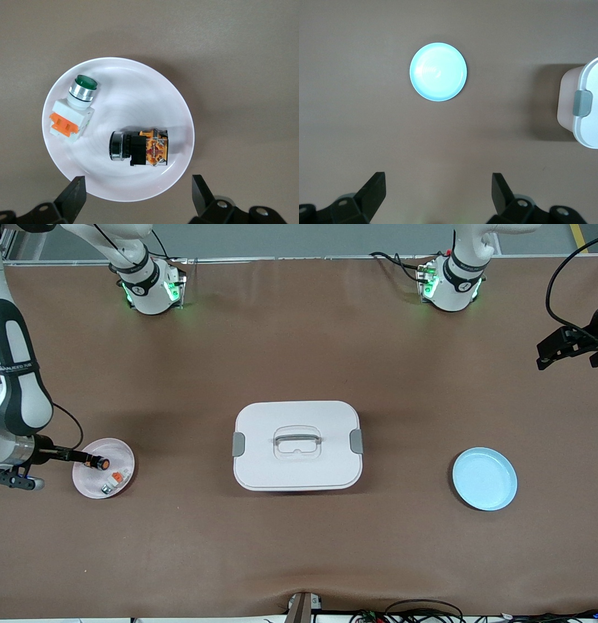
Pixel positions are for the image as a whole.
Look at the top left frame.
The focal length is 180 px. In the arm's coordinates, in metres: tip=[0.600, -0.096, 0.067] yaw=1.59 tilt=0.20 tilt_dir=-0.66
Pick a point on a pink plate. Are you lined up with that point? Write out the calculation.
Pink plate: at (177, 100)
Spot straight below the gripper: (145, 155)
Error right in the image ≈ 0.034 m
Error up in the image ≈ 0.059 m
Image right, in the arm's axes = (cos(yaw), sin(yaw)) = (cos(1.59), sin(1.59)) = (-0.019, 1.000)
Image up, in the arm's axes = (-sin(yaw), cos(yaw)) = (-1.000, -0.019)
Move = error right · image right + error up · image up = 0.034 · (-0.019, 1.000) + 0.059 · (-1.000, -0.019) = (-0.060, 0.033) m
Goal = tip + move = (0.600, -0.096) + (-0.060, 0.033) = (0.540, -0.063) m
Length of the move = √((-0.060)² + 0.033²) = 0.068 m
Lined up (within 0.02 m)? 0.068 ≥ 0.02, so no
